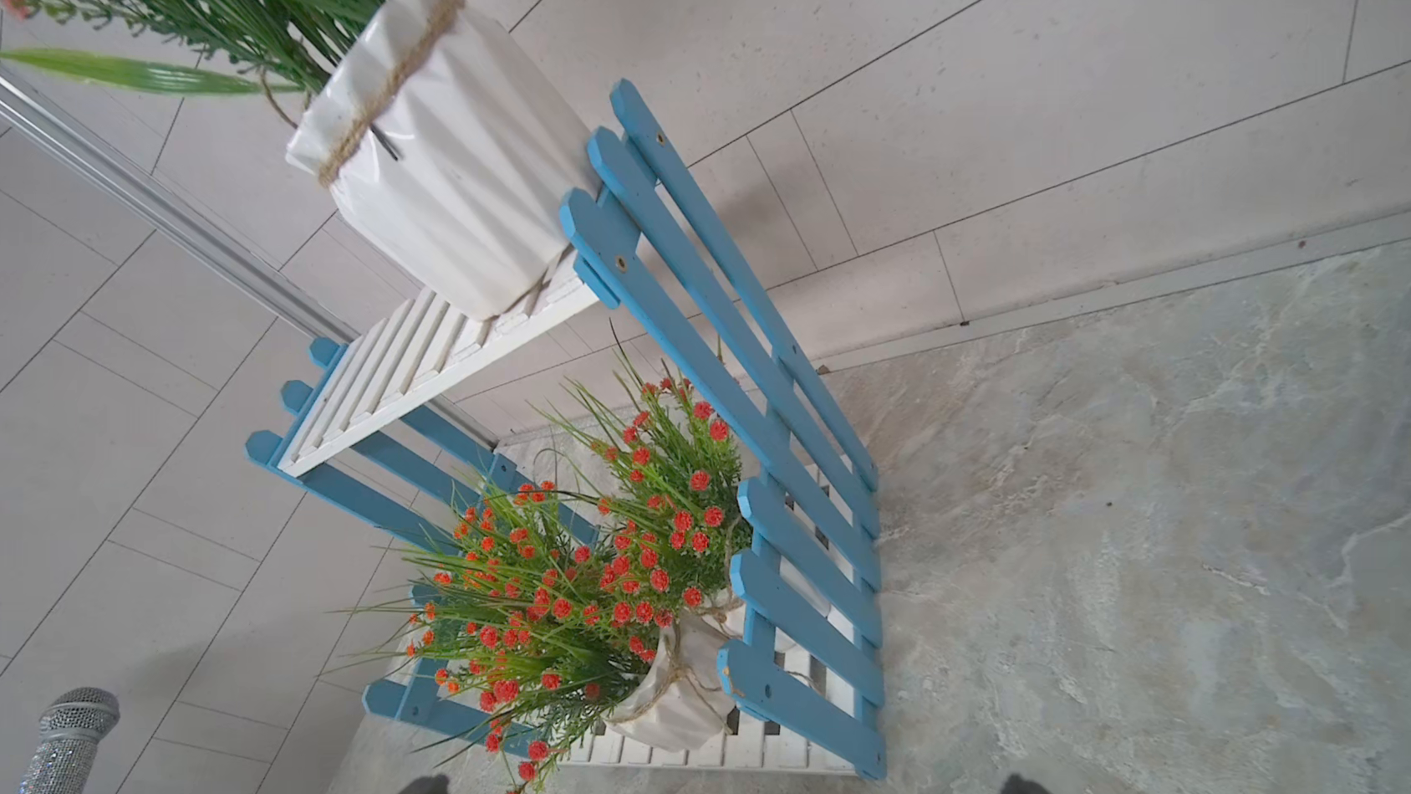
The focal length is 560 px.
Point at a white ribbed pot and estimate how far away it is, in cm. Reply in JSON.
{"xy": [453, 197], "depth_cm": 20.0}
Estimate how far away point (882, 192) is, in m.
0.416
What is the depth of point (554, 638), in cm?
29.1
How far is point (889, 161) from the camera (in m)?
0.396
